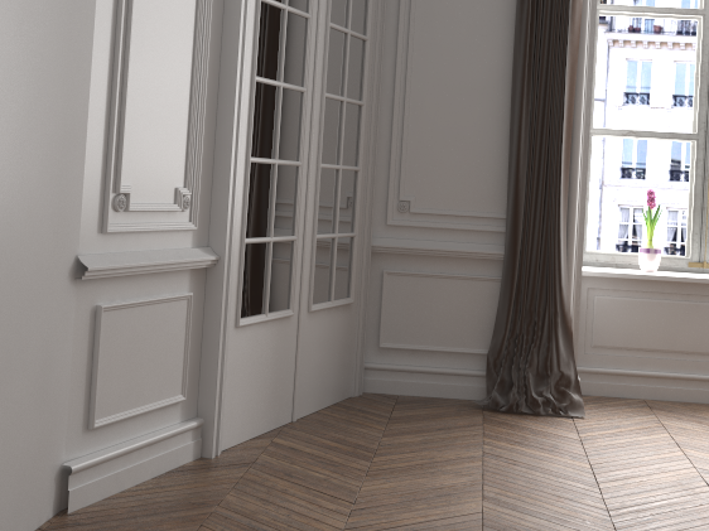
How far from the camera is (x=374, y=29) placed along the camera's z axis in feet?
18.7

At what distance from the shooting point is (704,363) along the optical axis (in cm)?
614

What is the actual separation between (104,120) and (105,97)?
0.08 meters

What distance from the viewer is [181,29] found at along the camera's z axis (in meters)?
4.10

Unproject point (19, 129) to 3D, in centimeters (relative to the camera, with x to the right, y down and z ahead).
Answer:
(-92, -38, 313)

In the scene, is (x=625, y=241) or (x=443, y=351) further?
(x=625, y=241)

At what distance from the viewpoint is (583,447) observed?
4968mm

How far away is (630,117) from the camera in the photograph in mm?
9201

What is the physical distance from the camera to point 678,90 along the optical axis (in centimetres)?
913

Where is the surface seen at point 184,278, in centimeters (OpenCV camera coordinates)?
(-64, 4, 430)

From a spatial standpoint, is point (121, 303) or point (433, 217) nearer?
point (121, 303)

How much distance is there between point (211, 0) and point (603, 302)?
2.99 m

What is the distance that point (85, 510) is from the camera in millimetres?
3755

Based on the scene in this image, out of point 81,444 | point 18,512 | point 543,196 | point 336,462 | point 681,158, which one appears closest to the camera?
point 18,512

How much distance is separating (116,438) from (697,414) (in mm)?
3185

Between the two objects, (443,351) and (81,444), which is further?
(443,351)

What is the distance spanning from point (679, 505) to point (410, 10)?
116 inches

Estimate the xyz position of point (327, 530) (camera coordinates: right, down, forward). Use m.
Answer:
(-0.08, 0.83, 3.65)

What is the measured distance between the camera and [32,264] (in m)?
3.31

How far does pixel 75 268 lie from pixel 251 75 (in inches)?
49.4

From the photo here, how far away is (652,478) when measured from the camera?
446 cm

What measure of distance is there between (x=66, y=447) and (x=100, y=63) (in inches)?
48.9

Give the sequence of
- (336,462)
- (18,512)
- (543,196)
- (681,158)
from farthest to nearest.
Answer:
(681,158) > (543,196) > (336,462) > (18,512)
